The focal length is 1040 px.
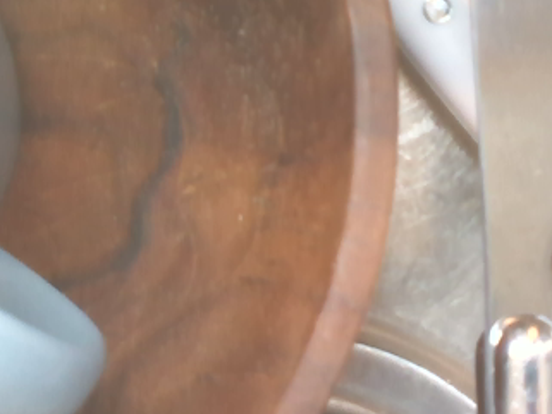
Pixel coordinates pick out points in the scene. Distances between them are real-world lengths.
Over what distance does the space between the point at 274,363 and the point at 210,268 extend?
0.092 ft

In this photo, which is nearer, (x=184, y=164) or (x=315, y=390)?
(x=315, y=390)

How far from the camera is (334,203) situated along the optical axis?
144 millimetres

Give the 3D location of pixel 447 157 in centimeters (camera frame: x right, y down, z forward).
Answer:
(3.1, -0.9, 18.6)

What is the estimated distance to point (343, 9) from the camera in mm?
139

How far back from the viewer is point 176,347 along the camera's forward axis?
16.9cm

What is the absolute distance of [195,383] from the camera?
6.40 inches

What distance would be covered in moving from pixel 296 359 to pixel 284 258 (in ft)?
0.063

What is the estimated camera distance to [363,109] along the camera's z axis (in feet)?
0.455

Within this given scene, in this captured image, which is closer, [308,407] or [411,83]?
[308,407]

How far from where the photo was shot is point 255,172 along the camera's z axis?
0.167m

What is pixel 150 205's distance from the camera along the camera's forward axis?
178 mm

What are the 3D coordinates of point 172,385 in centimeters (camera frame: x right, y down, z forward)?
(-1.6, 2.8, 16.6)

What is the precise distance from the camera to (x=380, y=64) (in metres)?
0.138

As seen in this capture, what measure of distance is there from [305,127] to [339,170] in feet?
0.048

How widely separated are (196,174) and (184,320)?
2.4 centimetres

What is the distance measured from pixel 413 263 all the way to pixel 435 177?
1.6 centimetres

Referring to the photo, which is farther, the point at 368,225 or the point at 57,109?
the point at 57,109

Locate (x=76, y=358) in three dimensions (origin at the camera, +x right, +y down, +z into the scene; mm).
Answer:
(-23, 17, 120)

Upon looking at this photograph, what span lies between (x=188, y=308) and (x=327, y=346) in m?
0.038

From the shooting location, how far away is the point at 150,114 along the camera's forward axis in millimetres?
179
